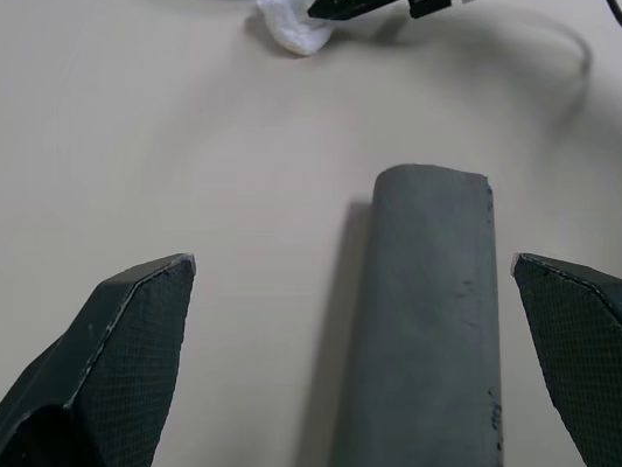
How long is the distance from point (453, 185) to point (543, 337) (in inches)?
5.37

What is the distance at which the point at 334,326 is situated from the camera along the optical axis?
208 millimetres

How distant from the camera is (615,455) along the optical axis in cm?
6.7

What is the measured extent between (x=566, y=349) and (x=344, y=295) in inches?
5.50

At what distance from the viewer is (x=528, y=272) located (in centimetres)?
9.7

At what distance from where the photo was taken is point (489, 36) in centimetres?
35.3

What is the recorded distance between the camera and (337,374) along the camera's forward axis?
194 millimetres

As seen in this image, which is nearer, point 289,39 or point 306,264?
point 306,264

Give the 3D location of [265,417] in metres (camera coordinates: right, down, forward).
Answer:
(-0.018, 0.072, 0.182)

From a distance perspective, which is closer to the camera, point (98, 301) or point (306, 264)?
point (98, 301)

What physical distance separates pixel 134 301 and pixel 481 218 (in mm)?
171

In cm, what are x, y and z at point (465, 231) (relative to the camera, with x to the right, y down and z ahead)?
(6.7, -0.1, 20.1)

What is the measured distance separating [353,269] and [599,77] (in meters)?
0.24

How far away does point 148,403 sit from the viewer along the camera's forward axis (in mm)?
75

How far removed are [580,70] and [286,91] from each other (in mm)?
212

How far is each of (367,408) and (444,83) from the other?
24.0 cm

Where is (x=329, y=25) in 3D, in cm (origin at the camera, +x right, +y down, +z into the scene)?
(1.4, -16.0, 35.0)

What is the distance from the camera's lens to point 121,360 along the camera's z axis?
67 mm

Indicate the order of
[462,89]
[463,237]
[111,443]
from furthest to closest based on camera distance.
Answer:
1. [462,89]
2. [463,237]
3. [111,443]

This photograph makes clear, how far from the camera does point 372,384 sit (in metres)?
0.16

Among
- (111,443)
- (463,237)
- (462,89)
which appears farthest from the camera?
(462,89)

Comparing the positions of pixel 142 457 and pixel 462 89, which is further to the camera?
pixel 462 89

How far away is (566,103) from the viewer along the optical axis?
0.30 meters
